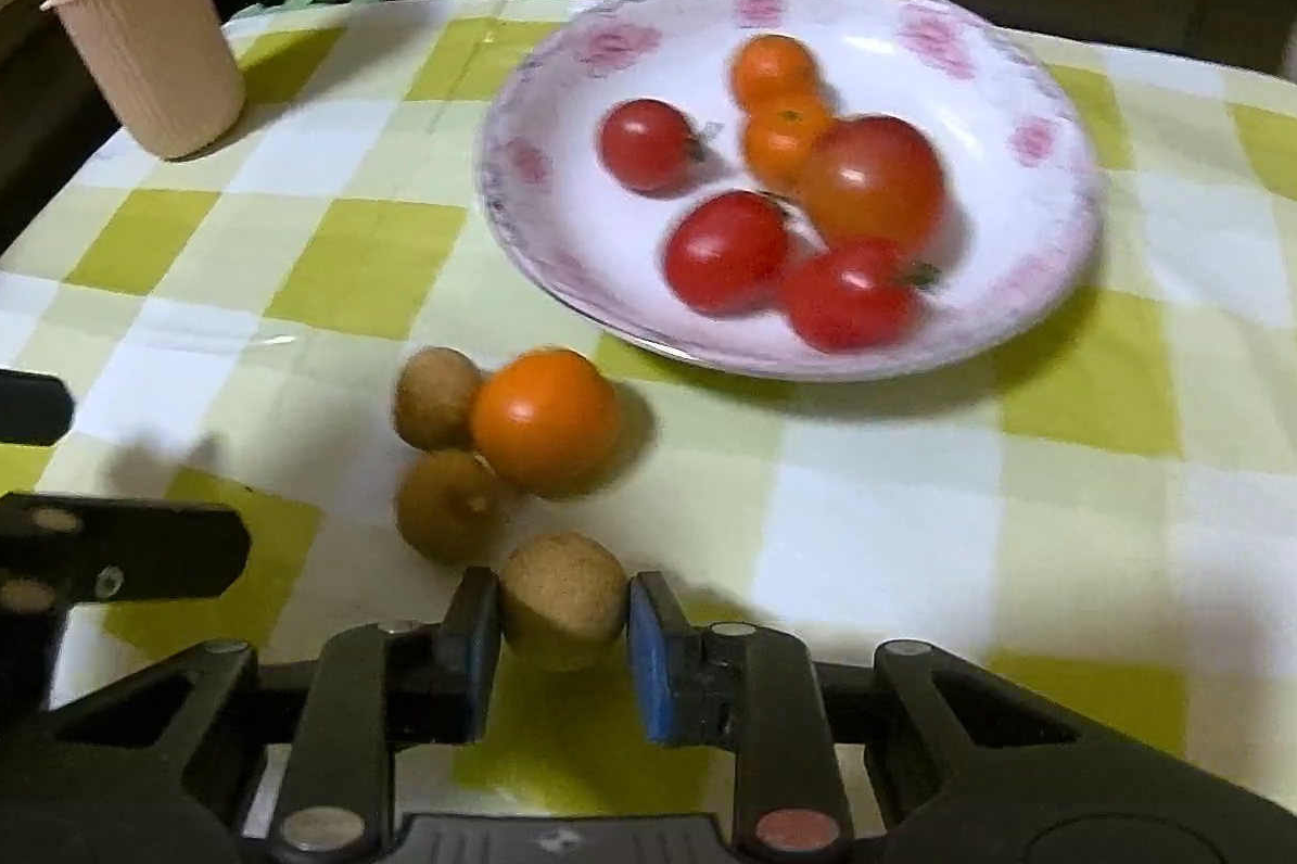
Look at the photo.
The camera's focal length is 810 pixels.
Operator: Is the small red tomato @ <723, 257> too wide to fit in the gripper, which opens to 2 centimeters?
Robot: yes
Operator: Can you tell me if the orange fruit @ <548, 415> is narrow enough for a gripper that opens to 1.8 centimeters?
Robot: no
Operator: Starting from the orange fruit @ <548, 415>, which way in the image do you go to reach the flowered white plate @ <891, 47>: up or down?
Robot: up
Operator: To get the small red tomato @ <723, 257> to the orange fruit @ <548, 415>, which way does it have to go in the frame: down or up?
Robot: down
Operator: Going by the photo, to move the orange fruit @ <548, 415> to where the flowered white plate @ <891, 47> is, would you go right or left?
Robot: right
